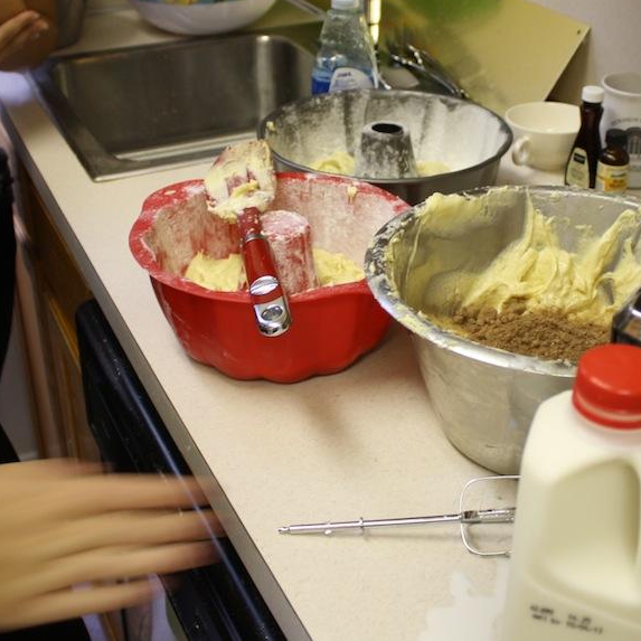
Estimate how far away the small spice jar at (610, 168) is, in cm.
120.5
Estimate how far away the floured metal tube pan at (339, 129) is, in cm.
132.2
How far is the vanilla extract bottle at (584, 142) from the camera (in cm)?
122.9
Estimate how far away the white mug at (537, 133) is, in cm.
134.4
